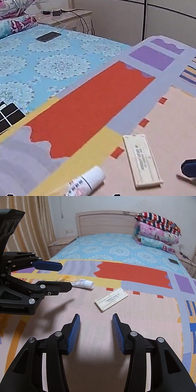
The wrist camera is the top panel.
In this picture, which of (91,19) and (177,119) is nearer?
(177,119)

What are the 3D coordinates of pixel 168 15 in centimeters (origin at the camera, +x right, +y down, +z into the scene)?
(53.9, -63.9, 139.5)

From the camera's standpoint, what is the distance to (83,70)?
76.0 centimetres

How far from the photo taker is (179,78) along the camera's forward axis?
0.852 feet

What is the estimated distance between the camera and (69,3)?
1851 millimetres

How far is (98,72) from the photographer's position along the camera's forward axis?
0.253m

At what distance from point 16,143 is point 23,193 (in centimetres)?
4.8

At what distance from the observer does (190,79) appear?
0.263 m

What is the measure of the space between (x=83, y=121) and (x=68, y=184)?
7.0cm

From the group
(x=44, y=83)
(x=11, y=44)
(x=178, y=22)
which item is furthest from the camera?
(x=178, y=22)

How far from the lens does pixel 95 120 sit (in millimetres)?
188

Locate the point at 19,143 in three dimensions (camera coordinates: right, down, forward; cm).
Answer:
(-6.7, 3.7, 16.2)

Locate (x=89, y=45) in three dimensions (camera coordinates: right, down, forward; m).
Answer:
(-0.032, -0.252, 0.967)

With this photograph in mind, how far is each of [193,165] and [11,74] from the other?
0.724m

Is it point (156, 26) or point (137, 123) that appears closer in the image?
point (137, 123)

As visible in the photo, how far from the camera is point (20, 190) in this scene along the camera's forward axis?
0.418 ft

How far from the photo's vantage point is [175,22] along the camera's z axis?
1.388m

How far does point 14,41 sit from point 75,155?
3.371 feet

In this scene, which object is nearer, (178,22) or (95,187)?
(95,187)

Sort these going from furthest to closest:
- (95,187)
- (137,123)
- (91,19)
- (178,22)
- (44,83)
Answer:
(91,19) → (178,22) → (44,83) → (137,123) → (95,187)

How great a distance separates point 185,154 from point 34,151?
0.427ft

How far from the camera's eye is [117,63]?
0.274 m

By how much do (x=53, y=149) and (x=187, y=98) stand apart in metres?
0.164
